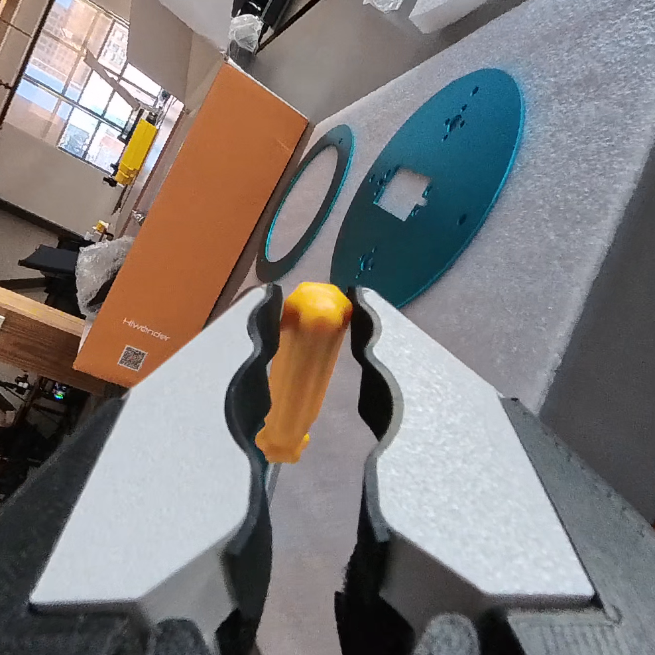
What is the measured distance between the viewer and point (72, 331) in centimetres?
263.6

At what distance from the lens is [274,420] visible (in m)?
0.156

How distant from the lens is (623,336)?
0.424 ft

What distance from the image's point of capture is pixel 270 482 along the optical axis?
0.242 metres

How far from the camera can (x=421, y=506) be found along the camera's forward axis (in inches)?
2.94

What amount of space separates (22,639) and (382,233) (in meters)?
0.216

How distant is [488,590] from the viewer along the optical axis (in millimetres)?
64

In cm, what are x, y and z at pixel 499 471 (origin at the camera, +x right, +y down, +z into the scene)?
(2.6, 2.2, 8.1)

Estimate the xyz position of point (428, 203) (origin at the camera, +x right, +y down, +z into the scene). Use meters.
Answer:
(0.042, -0.052, 0.225)

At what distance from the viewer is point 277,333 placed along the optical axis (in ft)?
0.432

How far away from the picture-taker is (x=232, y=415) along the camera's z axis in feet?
0.299

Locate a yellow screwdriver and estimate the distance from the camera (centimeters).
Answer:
[305,364], 14.3 centimeters

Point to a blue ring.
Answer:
(308, 192)

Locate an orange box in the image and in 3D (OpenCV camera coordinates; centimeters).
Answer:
[195, 227], at (-11.5, -8.6, 45.9)
